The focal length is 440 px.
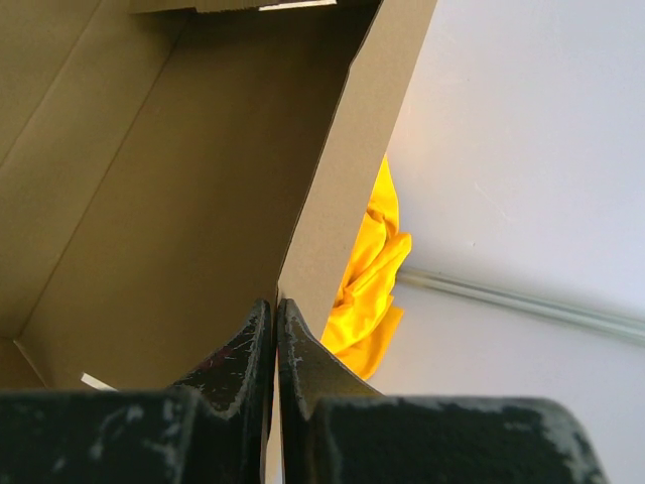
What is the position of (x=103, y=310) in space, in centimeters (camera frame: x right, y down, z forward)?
(-12.3, 3.8, 23.4)

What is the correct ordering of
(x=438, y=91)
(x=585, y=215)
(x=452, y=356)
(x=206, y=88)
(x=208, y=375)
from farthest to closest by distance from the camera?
(x=452, y=356) → (x=585, y=215) → (x=438, y=91) → (x=206, y=88) → (x=208, y=375)

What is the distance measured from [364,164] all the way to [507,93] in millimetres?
516

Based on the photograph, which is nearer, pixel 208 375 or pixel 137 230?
pixel 208 375

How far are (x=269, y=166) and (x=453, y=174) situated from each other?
570 millimetres

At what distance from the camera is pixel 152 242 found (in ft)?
0.784

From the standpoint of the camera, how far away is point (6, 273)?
0.227 metres

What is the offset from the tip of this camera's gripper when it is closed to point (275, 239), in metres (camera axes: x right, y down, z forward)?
(-0.007, -0.023, 0.066)

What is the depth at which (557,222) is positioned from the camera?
72.6cm

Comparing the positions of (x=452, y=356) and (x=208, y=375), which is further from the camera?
(x=452, y=356)

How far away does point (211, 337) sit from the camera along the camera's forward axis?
206 millimetres

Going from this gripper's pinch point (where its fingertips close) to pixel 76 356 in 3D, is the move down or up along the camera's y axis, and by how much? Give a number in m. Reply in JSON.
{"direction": "down", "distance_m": 0.042}

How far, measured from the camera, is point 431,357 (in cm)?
81.3

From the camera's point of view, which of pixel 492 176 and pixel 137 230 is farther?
pixel 492 176

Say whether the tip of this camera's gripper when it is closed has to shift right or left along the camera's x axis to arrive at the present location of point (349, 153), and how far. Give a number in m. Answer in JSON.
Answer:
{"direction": "right", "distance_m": 0.027}

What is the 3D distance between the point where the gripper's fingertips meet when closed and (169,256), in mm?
108

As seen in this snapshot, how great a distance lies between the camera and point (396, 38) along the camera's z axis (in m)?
0.185

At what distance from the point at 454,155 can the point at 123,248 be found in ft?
1.941

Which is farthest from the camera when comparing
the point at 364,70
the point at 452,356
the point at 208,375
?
the point at 452,356

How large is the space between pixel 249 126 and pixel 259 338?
0.552 ft

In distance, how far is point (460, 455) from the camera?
3.1 cm

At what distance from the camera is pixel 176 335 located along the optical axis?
21.3 centimetres

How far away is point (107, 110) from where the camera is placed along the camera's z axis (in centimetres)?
25.6

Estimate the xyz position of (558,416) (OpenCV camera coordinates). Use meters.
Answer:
(0.018, 0.013, 0.034)

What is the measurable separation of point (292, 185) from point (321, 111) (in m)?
0.043

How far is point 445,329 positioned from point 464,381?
0.110 metres

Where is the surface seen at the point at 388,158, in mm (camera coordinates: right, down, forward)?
(113, -144, 770)
